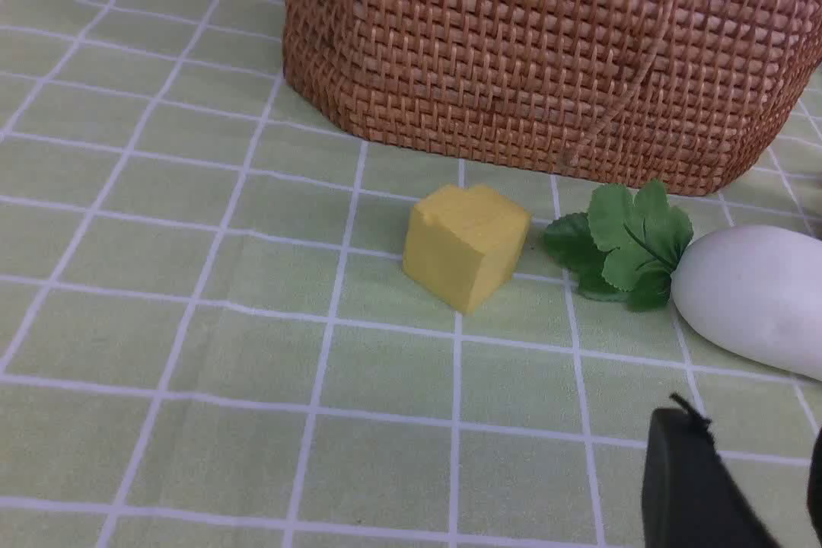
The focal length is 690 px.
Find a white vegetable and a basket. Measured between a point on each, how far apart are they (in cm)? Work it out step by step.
White vegetable: at (807, 309), depth ≈ 25.4 cm
Basket: at (627, 92), depth ≈ 30.7 cm
Gap across the image ≈ 11.0 cm
Depth gap = 30.7 - 25.4 = 5.3 cm
Total distance = sqrt(gap across the image^2 + depth gap^2) = sqrt(11.0^2 + 5.3^2) = 12.2 cm
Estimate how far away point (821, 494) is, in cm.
10.9
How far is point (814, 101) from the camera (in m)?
0.50
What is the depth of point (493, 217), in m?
0.25
